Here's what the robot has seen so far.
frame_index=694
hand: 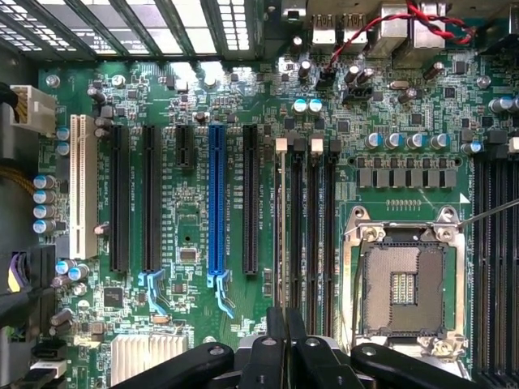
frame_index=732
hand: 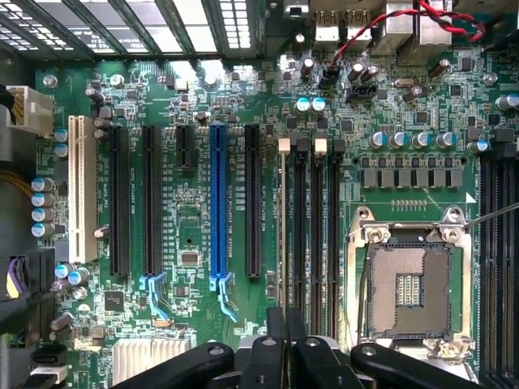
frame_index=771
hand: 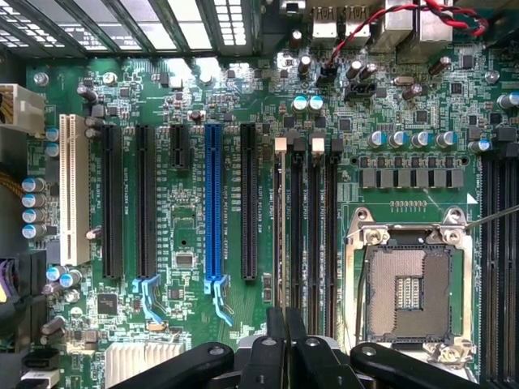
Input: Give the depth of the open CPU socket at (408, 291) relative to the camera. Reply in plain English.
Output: Approximately 0.190 m.
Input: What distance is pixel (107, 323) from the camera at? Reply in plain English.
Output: Pixel (107, 323) sits about 0.194 m away.
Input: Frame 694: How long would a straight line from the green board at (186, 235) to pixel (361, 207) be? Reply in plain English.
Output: I get 0.111 m.
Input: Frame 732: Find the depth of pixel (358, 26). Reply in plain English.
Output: Approximately 0.180 m.
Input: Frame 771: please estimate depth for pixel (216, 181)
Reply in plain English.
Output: The camera is 0.185 m from pixel (216, 181).
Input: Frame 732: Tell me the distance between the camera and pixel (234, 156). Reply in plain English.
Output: Approximately 0.197 m.
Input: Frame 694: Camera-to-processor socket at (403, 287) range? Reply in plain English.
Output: I'd say 0.198 m.
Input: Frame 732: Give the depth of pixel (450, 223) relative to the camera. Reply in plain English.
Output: 0.194 m.
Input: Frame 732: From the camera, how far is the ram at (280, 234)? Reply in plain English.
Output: 0.194 m from the camera.
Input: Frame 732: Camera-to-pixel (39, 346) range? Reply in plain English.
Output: Estimated at 0.197 m.
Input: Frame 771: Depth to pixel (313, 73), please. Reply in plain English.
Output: 0.191 m.
